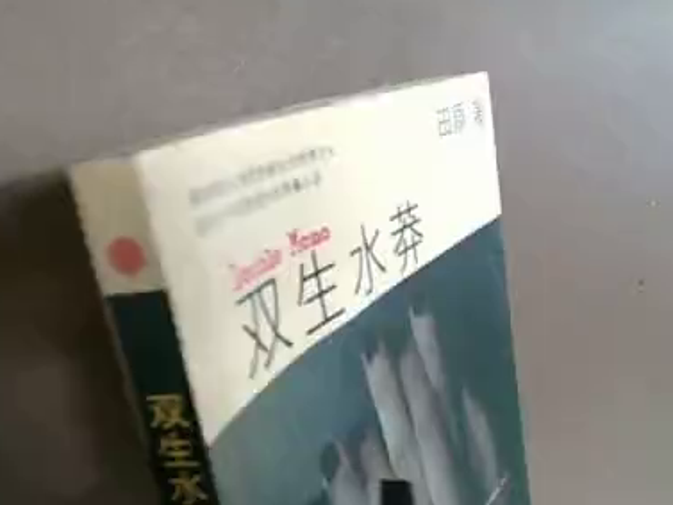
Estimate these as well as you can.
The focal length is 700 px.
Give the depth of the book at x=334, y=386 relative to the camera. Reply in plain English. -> Maybe 15.1 centimeters.
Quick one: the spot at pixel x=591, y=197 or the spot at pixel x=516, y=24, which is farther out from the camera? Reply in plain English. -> The spot at pixel x=591, y=197, it's more distant.
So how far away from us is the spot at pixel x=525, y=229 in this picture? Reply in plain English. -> Roughly 28.4 centimeters from the viewpoint.
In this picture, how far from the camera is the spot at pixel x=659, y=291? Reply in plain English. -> It's about 38.7 centimeters away.
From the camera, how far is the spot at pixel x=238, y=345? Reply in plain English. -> Around 12.1 centimeters.
